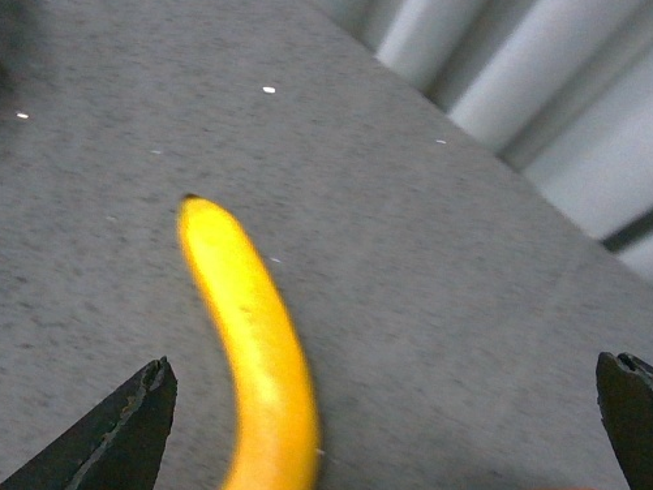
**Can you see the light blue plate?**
no

